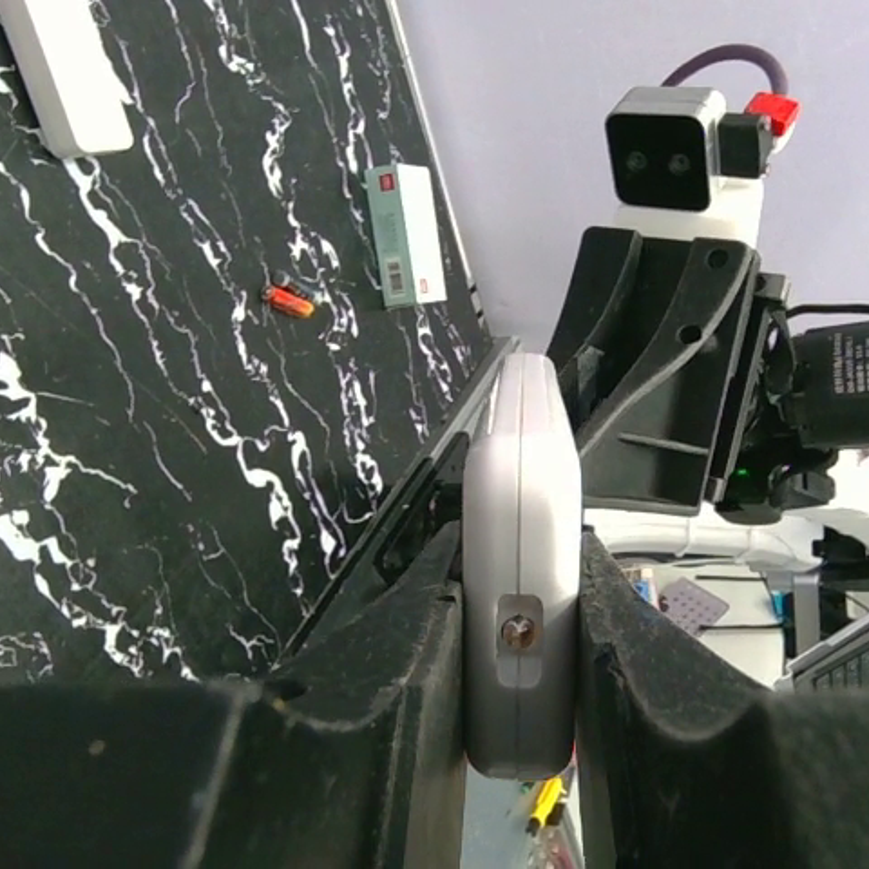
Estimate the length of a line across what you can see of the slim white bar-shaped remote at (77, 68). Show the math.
Actual span ≈ 4.0 cm
Edges: (26, 87), (108, 58)
Span in pixels = √((108 - 26)² + (87 - 58)²) = 87 px
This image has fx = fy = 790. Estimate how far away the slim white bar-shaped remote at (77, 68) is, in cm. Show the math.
Depth = focal length × actual span / span in pixels = 790 × 4.0 / 87 = 36.3 cm
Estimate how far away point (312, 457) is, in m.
0.55
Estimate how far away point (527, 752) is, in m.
0.11
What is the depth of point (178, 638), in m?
0.43
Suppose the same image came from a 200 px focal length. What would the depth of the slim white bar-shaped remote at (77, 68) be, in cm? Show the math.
Depth = focal length × actual span / span in pixels = 200 × 4.0 / 87 = 9.2 cm
